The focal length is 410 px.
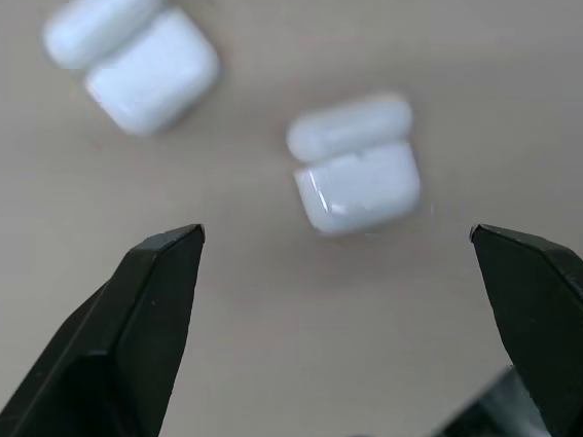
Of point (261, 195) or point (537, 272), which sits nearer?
point (537, 272)

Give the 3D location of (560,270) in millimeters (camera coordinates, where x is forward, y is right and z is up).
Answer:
(72, 49, -10)

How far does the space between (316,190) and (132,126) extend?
0.080 m

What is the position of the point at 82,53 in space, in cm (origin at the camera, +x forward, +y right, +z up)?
(15.4, -7.9, 6.3)

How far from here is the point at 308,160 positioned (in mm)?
166

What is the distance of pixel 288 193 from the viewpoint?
185mm

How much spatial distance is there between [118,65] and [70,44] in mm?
18

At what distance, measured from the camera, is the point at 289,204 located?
0.185 metres

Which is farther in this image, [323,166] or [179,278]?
[323,166]

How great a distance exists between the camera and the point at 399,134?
16.4cm

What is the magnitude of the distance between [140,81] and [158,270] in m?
0.116

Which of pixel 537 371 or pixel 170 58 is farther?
pixel 170 58

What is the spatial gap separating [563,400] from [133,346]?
0.074 m

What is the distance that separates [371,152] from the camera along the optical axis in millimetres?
166

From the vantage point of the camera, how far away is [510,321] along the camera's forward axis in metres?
0.086

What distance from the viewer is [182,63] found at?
164 mm

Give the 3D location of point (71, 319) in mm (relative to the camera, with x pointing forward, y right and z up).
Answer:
(65, -35, -16)

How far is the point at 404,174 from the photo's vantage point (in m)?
0.168

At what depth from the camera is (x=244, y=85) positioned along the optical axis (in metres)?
0.187

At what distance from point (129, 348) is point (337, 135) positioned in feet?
0.401
